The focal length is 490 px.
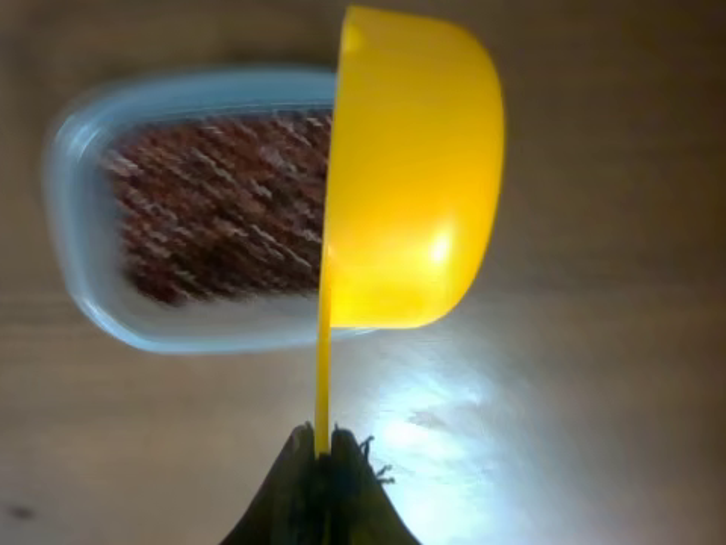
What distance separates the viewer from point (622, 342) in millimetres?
363

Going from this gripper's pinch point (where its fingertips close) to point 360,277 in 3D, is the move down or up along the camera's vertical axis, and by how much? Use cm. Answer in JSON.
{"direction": "up", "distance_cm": 3.4}

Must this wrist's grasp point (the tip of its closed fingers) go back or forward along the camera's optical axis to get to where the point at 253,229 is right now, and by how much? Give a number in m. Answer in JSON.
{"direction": "forward", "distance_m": 0.149}

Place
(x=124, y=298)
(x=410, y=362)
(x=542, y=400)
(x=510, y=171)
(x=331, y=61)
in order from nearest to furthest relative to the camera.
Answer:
1. (x=124, y=298)
2. (x=331, y=61)
3. (x=510, y=171)
4. (x=410, y=362)
5. (x=542, y=400)

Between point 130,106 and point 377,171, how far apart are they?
14.4 centimetres

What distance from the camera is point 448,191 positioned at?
0.323ft

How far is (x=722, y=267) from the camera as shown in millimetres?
363

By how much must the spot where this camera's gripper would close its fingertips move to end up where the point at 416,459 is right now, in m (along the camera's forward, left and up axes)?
(0.261, -0.045, -0.099)

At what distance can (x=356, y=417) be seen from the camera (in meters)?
0.34

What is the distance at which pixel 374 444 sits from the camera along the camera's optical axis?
1.130 ft

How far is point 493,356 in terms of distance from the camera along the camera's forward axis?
0.34m

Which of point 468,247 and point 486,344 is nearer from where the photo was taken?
point 468,247

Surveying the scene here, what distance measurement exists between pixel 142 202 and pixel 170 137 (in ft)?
0.11

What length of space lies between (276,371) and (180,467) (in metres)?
0.09

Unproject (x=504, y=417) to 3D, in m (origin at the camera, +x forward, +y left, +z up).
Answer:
(0.360, -0.101, -0.104)

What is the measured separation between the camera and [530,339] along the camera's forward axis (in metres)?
0.35

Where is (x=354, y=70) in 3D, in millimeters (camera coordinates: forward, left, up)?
(95, 2, 39)

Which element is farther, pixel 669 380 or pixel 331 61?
pixel 669 380

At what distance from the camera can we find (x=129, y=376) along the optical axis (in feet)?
0.97

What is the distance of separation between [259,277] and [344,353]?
9.4 cm

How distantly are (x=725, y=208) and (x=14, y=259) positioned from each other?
0.45m

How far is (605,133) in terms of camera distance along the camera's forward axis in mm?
317

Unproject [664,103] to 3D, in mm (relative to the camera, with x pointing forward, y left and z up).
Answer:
(320, -189, 106)

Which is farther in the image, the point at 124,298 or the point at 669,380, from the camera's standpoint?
the point at 669,380

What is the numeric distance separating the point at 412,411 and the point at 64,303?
233 mm

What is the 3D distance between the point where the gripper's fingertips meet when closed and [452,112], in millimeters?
71

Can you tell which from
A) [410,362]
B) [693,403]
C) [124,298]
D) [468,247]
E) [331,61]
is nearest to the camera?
[468,247]
